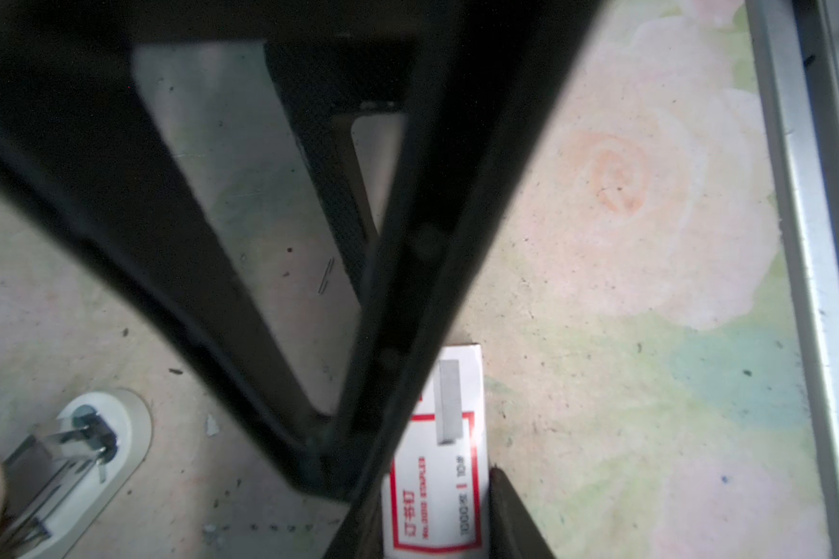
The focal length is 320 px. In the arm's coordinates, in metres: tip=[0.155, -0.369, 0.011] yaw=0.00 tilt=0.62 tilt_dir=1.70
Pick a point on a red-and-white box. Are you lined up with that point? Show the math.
Red-and-white box: pixel (435, 484)
Going straight down, the gripper lands at: (431, 484)
Gap right in the image ≈ 0.002 m
Gap up in the image ≈ 0.004 m
Image right, in the arm's axes = (cos(yaw), sin(yaw)) = (cos(0.00), sin(0.00)) = (1.000, 0.000)
Image up, in the arm's axes = (-sin(yaw), cos(yaw)) = (0.000, 1.000)
Move = gap right × image right + gap up × image up = 0.002 × (1.000, 0.000) + 0.004 × (0.000, 1.000) = (0.002, 0.004) m
Goal = tip + move = (0.155, -0.369) + (0.002, 0.004) = (0.157, -0.365) m
Length of the move = √(0.002² + 0.004²) = 0.004 m
Lined up (within 0.02 m)? 0.004 < 0.02, so yes
